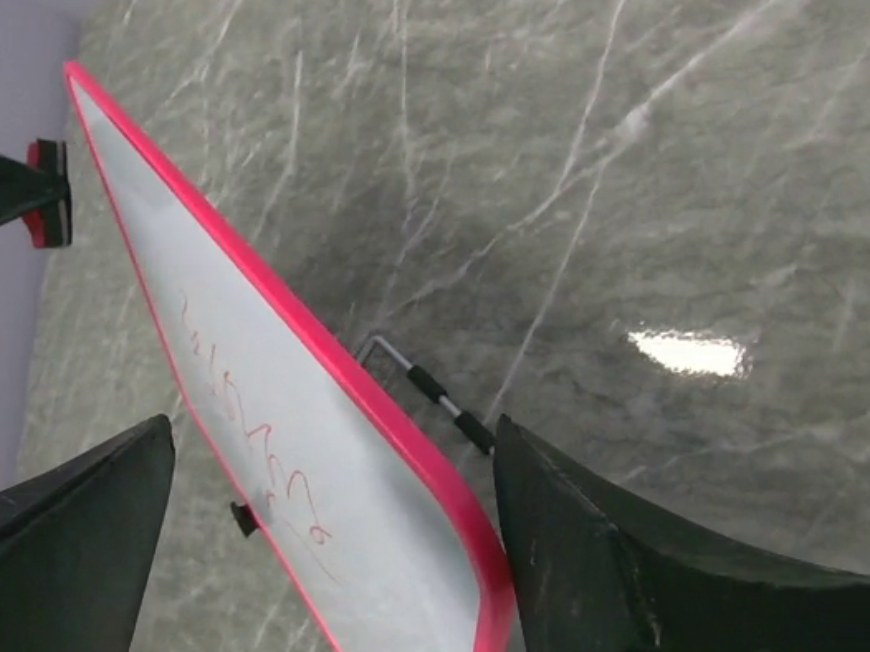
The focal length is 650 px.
gripper tip distance to the whiteboard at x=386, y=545:
5.5 cm
